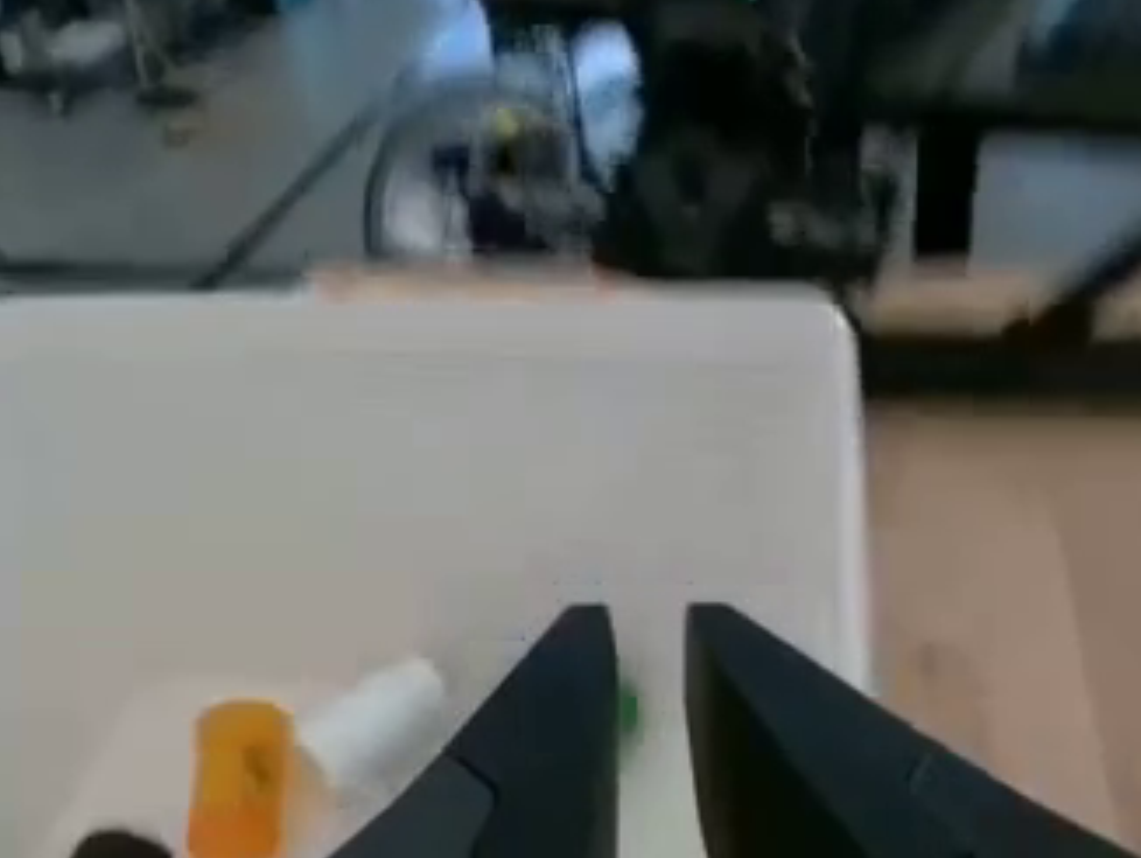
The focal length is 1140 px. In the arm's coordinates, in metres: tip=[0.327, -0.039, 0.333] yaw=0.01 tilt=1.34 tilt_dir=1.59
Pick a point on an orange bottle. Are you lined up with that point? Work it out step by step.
Orange bottle: pixel (239, 782)
Spot straight below the gripper: below the image
Gap right in the image ≈ -0.166 m
Gap up in the image ≈ 0.265 m
Image right, in the arm's axes = (cos(yaw), sin(yaw)) = (cos(0.01), sin(0.01)) = (1.000, 0.010)
Image up, in the arm's axes = (-sin(yaw), cos(yaw)) = (-0.010, 1.000)
Move = gap right * image right + gap up * image up = -0.166 * (1.000, 0.010) + 0.265 * (-0.010, 1.000) = (-0.169, 0.263) m
Target = tip + move = (0.327, -0.039) + (-0.169, 0.263) = (0.158, 0.224) m
Distance to move = sqrt((-0.169)^2 + 0.263^2) = 0.313 m
Lined up (within 0.02 m)? 0.313 >= 0.02, so no
